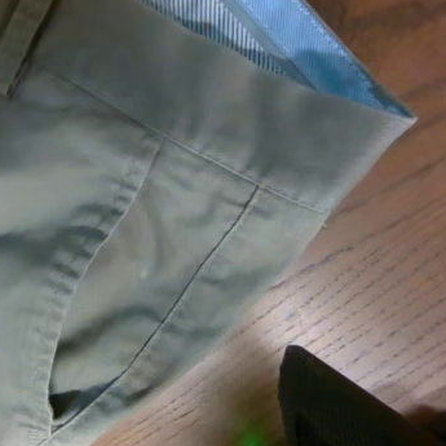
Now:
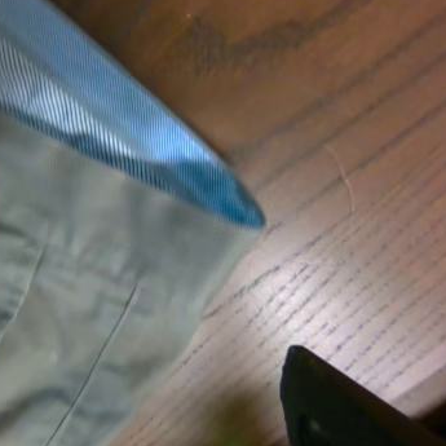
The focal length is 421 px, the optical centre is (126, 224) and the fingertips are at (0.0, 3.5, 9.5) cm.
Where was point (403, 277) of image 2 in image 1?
out of view
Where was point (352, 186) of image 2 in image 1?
[438, 176]
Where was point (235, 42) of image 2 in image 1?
[356, 15]
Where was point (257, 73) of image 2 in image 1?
[372, 49]
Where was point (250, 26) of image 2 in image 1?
[373, 1]
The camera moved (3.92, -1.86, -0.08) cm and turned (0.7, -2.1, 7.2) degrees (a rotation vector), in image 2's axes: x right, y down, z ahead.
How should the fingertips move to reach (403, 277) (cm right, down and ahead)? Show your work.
Same point in image 1: out of view, so can't triangulate
Depth by eye ~ 17.1 cm
Right of the camera ~ 11.4 cm
Down from the camera ~ 2.2 cm
From the fingertips = (right, down, depth) - fingertips = (11.4, 2.2, 17.1) - (0.0, 3.5, 9.5) = (11.4, -1.3, 7.6) cm
If I closed now, would that point be between the fingertips? no
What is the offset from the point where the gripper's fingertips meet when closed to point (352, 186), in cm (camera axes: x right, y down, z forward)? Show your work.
Same point in image 1: (438, 176)
Lens distortion: small
With the camera's turn undone = (438, 176) rotated by (-0.7, 2.1, -7.2) degrees = (453, 139)
Disparity in x = 453 - 352 = 101 px
Pixels from centre = 453 - 126 = 327 px
Depth = (focal length * move right - pixels from centre * move ahead) / disparity = (421 * 3.92 - 327 * (-0.08)) / 101 = (1650.32 - (-26.16)) / 101 = 1676.48 / 101 = 16.6 cm
Right of the camera = (x - centre x) * depth / focal length = (352 - 126) * 16.6 / 421 = 8.9 cm
Down from the camera = (y - centre y) * depth / focal length = (186 - 224) * 16.6 / 421 = -1.5 cm
From the fingertips = (right, down, depth) - fingertips = (8.9, -1.5, 16.6) - (0.0, 3.5, 9.5) = (8.9, -5.0, 7.1) cm
If I closed now, would that point be between the fingertips? no
